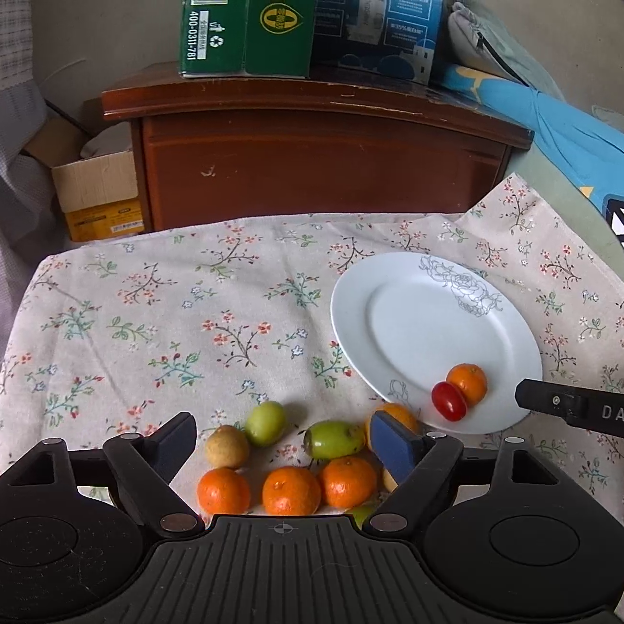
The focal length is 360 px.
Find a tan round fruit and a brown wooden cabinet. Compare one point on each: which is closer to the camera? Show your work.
Tan round fruit: pixel (226, 446), depth ~ 19.2 cm
Brown wooden cabinet: pixel (312, 159), depth ~ 33.6 cm
Comparison: 19.2 < 33.6
Answer: tan round fruit
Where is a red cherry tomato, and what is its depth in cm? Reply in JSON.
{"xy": [448, 401], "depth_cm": 21.9}
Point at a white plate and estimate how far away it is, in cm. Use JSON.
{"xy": [404, 336], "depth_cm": 28.6}
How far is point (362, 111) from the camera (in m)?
0.288
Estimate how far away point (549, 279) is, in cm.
34.3
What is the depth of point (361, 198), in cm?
38.6
